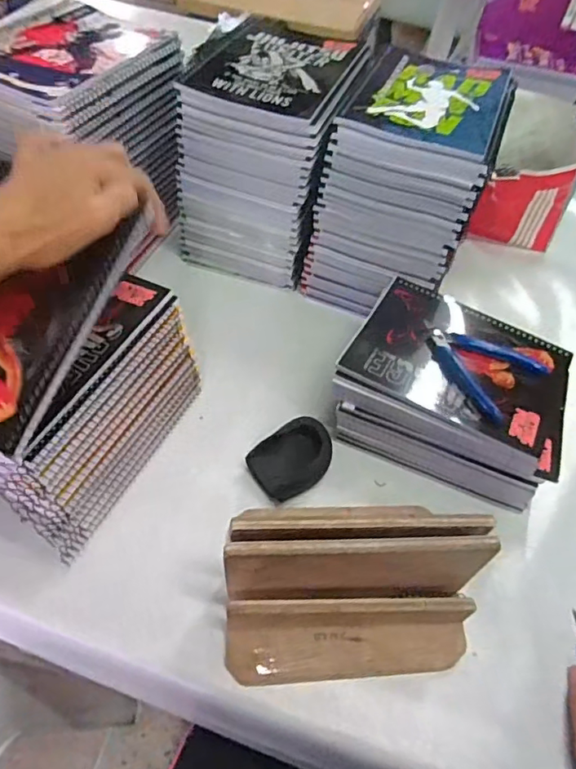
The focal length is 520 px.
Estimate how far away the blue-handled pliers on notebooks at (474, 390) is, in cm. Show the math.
Opposite edges: (425, 341), (502, 414)
Physical span: about 10.6 cm
Apparent span = sqrt((502 - 425)^2 + (414 - 341)^2) = 106 px
Distance = focal length * physical span / apparent span = 520 * 10.6 / 106 = 52.0 cm
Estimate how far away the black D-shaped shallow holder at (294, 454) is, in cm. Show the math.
Opposite edges: (257, 485), (329, 433)
Physical span: about 8.9 cm
Apparent span = sqrt((329 - 257)^2 + (485 - 433)^2) = 89 px
Distance = focal length * physical span / apparent span = 520 * 8.9 / 89 = 52.0 cm
